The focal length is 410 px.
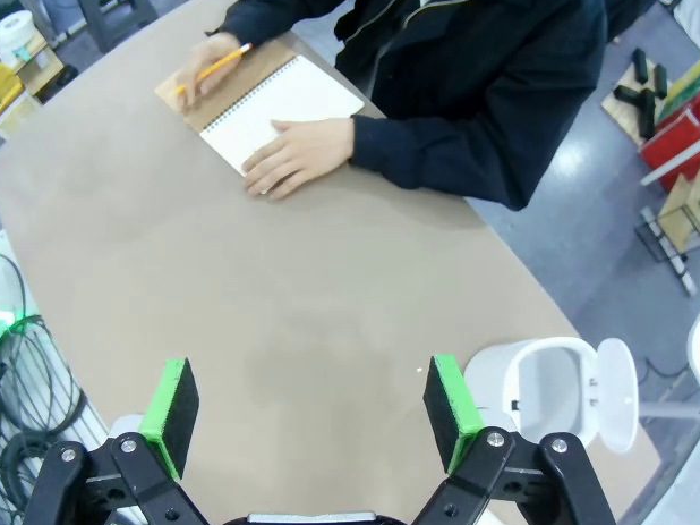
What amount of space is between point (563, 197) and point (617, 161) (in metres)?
0.45

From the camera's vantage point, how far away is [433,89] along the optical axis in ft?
1.85

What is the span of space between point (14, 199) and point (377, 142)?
61.0cm

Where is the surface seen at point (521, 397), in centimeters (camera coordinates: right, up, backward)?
(23.6, -18.4, -51.3)

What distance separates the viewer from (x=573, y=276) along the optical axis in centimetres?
152.0

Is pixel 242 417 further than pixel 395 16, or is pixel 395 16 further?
pixel 395 16

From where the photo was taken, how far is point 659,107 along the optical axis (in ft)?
5.70

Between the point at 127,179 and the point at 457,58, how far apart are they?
50.3 cm

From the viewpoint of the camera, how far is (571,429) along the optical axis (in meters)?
0.42

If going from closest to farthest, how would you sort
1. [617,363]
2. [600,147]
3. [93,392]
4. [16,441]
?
[617,363] < [93,392] < [16,441] < [600,147]

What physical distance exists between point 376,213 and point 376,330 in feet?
0.52

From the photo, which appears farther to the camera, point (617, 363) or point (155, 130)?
point (155, 130)

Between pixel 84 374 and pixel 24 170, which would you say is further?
pixel 24 170

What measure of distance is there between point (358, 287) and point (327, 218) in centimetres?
10.2

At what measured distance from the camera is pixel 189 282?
52.2cm

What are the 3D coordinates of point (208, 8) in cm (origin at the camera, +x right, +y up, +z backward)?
(-26.2, 47.6, -63.8)

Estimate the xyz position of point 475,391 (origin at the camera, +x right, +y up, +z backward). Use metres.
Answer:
(0.150, -0.154, -0.463)

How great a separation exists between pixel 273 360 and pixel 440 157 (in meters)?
0.34

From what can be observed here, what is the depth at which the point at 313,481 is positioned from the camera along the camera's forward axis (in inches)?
18.62

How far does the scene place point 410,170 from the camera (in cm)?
53.2

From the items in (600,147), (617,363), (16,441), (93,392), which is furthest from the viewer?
(600,147)

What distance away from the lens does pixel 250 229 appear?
1.784 ft

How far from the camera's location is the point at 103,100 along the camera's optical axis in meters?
0.58
